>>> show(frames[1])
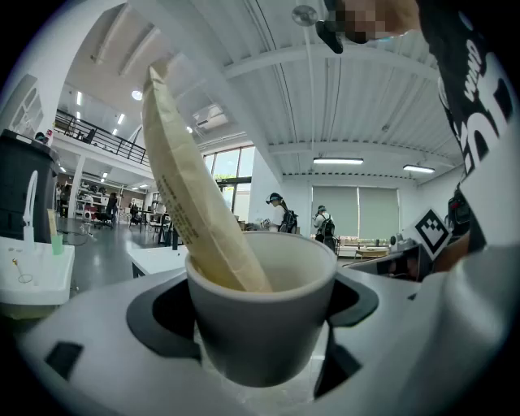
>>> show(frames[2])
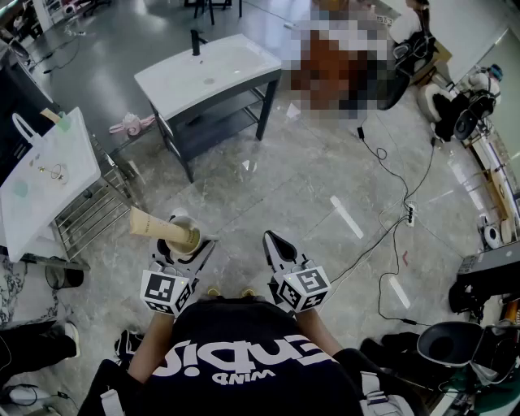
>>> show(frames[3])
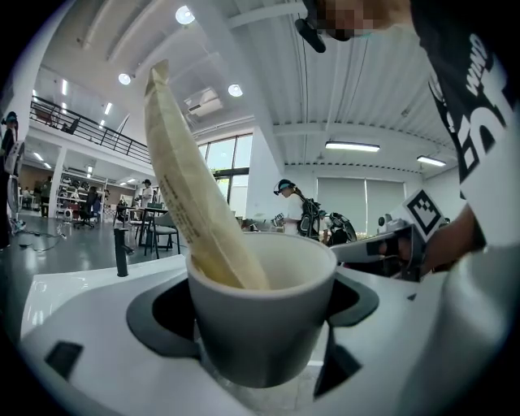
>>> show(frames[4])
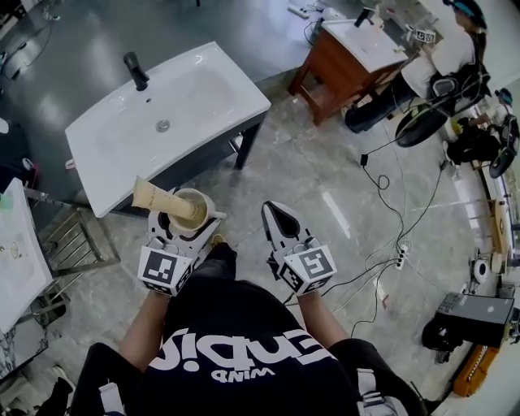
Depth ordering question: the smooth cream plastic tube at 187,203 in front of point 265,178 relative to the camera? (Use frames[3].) yes
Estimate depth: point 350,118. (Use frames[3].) around 1.61 meters
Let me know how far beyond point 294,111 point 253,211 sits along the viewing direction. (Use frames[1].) around 3.02 meters
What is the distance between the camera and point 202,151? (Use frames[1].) around 6.27 meters
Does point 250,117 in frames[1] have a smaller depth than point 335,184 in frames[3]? yes
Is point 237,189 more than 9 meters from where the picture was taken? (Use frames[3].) no
